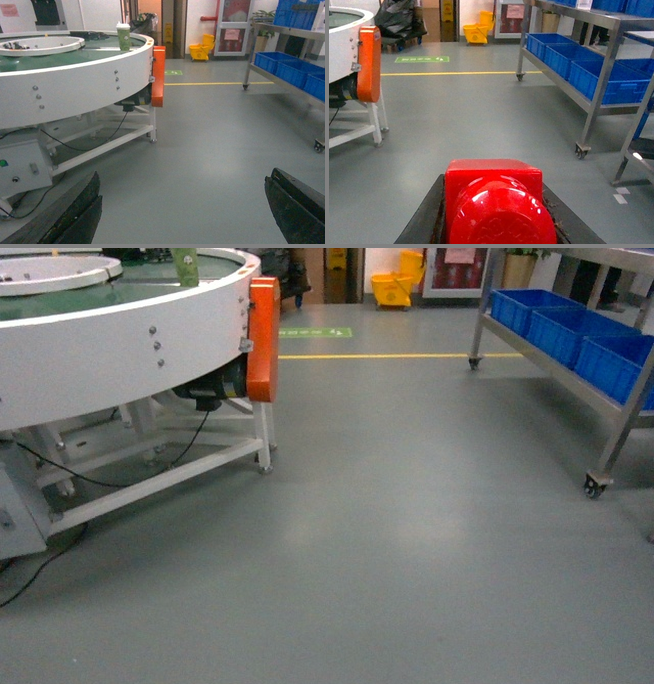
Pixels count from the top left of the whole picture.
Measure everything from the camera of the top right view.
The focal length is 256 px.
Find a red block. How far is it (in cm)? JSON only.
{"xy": [495, 218], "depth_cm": 6.3}
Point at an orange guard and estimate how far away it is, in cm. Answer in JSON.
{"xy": [369, 64], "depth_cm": 146.1}
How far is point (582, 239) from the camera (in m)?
0.065
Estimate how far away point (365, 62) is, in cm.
146.2
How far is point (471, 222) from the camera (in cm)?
6.4
